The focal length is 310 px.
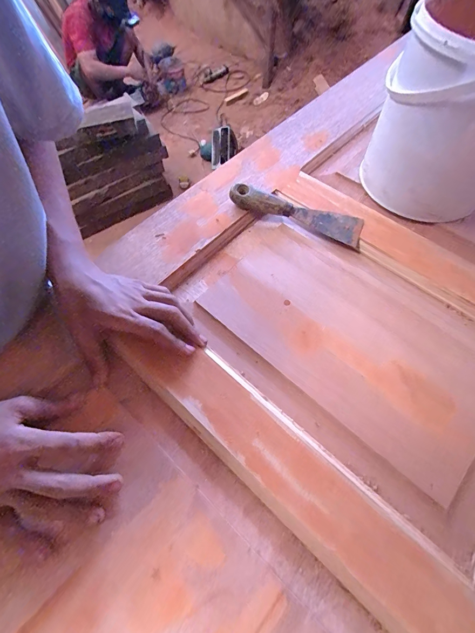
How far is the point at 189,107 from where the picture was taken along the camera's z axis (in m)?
2.392

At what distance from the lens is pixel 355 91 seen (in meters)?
0.590

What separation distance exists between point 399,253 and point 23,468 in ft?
1.527

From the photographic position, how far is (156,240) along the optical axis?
423mm

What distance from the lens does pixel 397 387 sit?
0.332 meters

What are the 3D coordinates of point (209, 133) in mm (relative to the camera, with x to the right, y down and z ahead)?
(-187, -1233, 2109)

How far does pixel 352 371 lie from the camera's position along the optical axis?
34.1 cm

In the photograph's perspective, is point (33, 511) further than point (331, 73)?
No

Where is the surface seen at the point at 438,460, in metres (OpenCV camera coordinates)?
(0.191, 0.136, 0.297)

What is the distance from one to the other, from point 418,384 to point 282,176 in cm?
34.7

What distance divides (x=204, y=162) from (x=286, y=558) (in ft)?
7.306

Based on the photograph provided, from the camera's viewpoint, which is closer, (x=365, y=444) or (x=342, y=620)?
(x=342, y=620)

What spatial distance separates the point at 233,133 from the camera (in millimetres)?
2162

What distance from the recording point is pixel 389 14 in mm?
1859

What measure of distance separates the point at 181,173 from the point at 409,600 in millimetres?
2109

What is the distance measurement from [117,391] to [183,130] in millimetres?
2494

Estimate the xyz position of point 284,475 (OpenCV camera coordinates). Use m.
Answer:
(0.043, 0.144, 0.284)

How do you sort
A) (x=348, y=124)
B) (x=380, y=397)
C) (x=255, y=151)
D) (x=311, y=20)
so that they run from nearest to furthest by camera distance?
(x=380, y=397), (x=255, y=151), (x=348, y=124), (x=311, y=20)

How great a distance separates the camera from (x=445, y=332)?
0.365 meters

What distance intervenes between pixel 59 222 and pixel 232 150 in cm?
202.0

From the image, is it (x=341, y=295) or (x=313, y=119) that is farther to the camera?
(x=313, y=119)

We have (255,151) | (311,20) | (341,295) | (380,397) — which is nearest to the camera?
(380,397)

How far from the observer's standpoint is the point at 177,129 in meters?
2.330
